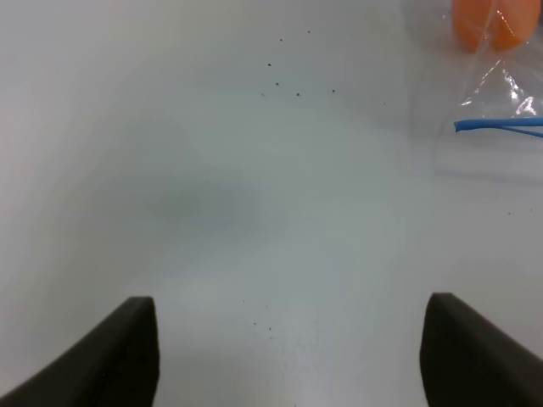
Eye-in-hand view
[request] Where in the image can you see the bare table? Don't guess: give 'none' if it isn't shown.
[reply] (213, 213)
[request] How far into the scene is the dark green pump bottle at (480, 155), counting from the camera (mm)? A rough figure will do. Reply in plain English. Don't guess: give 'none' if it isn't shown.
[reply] none
